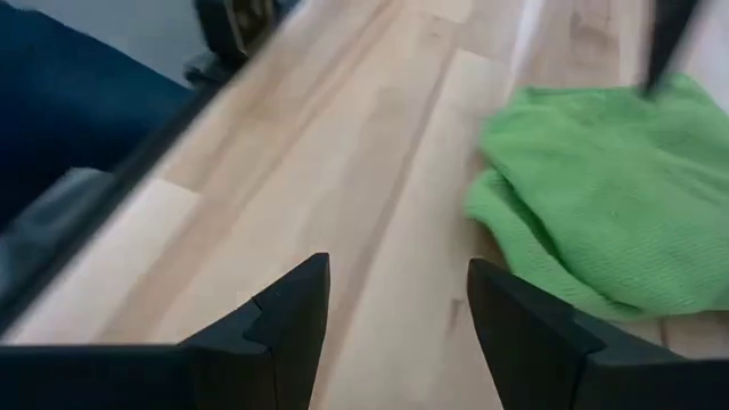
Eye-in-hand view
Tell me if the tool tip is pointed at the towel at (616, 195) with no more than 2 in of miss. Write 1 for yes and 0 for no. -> 0
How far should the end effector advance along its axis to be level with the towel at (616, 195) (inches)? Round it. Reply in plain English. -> Along the gripper's pointing direction, the towel at (616, 195) lies ahead of the fingertips by 4 in.
